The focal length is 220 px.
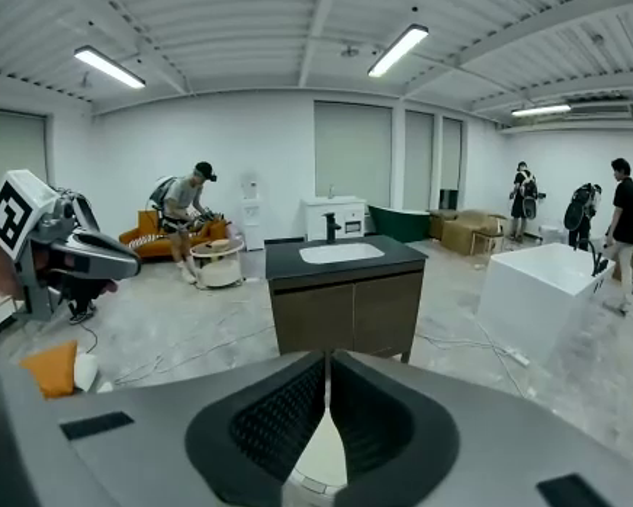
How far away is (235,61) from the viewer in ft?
7.88

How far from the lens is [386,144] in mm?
3771

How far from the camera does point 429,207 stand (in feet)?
14.05

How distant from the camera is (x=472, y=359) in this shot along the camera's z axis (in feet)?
3.99

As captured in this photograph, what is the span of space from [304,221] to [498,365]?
3333 mm

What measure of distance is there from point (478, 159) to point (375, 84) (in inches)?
111.83

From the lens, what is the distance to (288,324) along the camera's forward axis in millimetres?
983

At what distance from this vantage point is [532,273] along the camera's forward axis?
1.11m

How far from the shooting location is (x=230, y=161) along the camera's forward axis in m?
3.37

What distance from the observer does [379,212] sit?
3.52m

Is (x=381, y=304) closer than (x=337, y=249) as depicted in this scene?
Yes

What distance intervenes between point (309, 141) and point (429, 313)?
10.342 feet

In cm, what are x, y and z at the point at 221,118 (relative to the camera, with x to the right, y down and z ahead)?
(-159.9, -220.4, 314.9)

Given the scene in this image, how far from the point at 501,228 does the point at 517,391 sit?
116.00 inches

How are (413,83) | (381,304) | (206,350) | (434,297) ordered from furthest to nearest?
1. (413,83)
2. (434,297)
3. (206,350)
4. (381,304)

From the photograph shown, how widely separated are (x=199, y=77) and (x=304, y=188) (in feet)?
8.29

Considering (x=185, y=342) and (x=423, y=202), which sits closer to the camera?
(x=185, y=342)

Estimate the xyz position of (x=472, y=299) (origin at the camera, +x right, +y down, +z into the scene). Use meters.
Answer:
(1.553, 0.481, 1.884)

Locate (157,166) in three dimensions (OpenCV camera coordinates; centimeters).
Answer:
(-272.6, -144.8, 317.7)

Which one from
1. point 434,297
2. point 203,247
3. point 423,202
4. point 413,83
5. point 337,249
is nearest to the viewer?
point 337,249

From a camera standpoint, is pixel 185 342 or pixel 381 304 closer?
pixel 381 304

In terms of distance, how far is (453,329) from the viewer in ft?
5.03

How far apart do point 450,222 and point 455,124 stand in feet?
8.27
